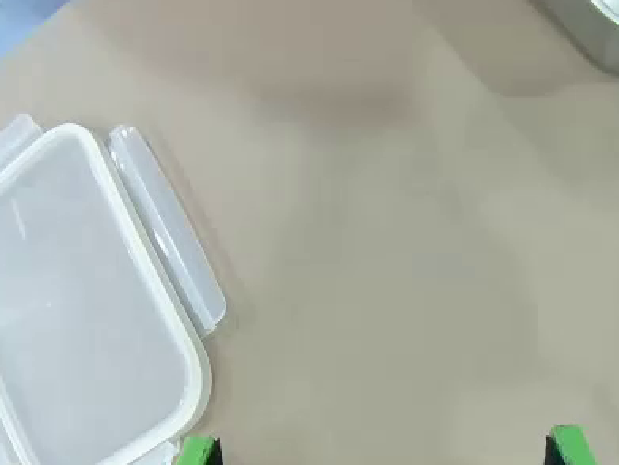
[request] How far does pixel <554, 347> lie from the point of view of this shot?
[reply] Maybe 9.0 inches.
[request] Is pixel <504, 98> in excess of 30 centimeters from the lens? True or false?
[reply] false
